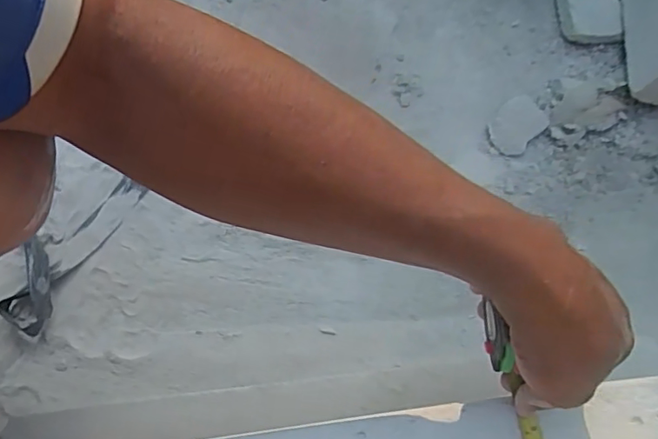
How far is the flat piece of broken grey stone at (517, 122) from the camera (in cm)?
62.9
